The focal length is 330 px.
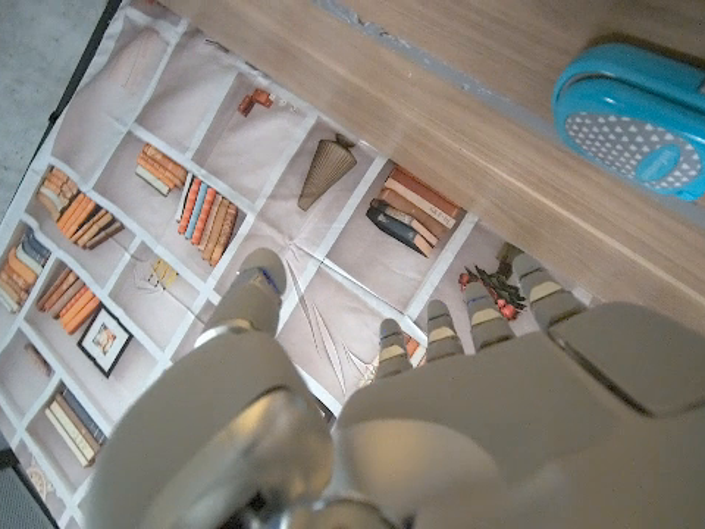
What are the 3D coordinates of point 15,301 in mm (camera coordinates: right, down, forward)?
(-726, 76, 749)

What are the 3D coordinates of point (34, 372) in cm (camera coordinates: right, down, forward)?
(-64.4, 20.3, 69.8)

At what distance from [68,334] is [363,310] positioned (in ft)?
2.016

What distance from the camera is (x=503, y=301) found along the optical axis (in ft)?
1.488

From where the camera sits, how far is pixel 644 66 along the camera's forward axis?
0.138 m

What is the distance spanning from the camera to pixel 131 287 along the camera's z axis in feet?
2.119

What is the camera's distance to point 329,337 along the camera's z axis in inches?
19.87

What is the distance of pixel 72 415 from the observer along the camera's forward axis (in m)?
0.647

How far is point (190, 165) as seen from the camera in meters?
0.643

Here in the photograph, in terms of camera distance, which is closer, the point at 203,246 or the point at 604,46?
the point at 604,46

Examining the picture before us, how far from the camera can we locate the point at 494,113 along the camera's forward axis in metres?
0.256

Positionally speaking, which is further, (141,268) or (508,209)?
(141,268)

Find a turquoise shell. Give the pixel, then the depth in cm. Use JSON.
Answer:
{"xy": [671, 121], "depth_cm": 13.3}

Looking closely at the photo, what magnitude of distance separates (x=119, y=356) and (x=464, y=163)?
0.671 m

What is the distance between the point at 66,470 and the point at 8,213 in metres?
0.569

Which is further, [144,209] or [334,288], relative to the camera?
[144,209]

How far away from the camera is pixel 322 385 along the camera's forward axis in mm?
496

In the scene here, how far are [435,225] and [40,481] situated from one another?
85.7 centimetres
